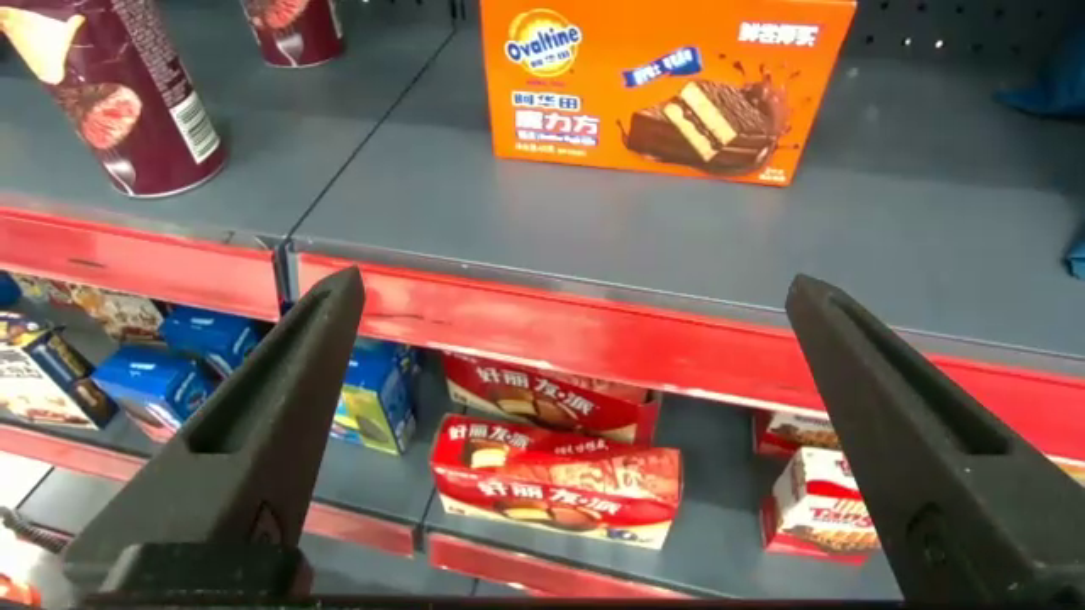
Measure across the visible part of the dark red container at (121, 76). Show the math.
Physical size ≈ 6.2 cm
Edges: (68, 115), (170, 42)
Size in pixels = √((170 - 68)² + (115 - 42)²) = 125 px
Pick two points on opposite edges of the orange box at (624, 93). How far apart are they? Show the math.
Physical size ≈ 17.7 cm
Edges: (489, 93), (823, 93)
Size in pixels = 823 - 489 = 334 px
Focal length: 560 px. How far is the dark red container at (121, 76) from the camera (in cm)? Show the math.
Depth = focal length × physical size / size in pixels = 560 × 6.2 / 125 = 27.8 cm
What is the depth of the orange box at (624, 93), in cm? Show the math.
Depth = focal length × physical size / size in pixels = 560 × 17.7 / 334 = 29.7 cm
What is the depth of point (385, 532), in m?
0.63
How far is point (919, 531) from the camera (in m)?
0.08
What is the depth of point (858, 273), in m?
0.28
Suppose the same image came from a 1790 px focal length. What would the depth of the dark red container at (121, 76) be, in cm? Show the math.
Depth = focal length × physical size / size in pixels = 1790 × 6.2 / 125 = 88.8 cm
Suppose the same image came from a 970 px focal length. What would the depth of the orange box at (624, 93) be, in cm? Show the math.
Depth = focal length × physical size / size in pixels = 970 × 17.7 / 334 = 51.4 cm
